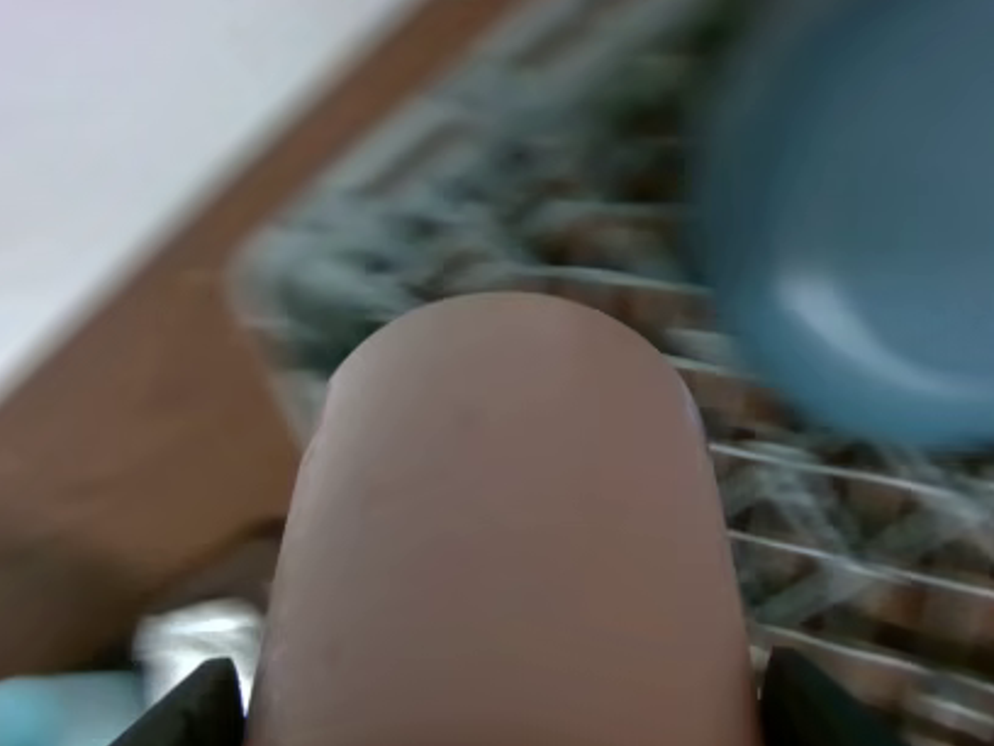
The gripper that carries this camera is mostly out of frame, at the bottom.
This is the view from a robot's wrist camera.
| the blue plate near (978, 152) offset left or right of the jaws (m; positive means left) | -0.146 |
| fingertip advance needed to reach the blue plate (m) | 0.192 |
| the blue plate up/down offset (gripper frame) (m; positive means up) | 0.049 |
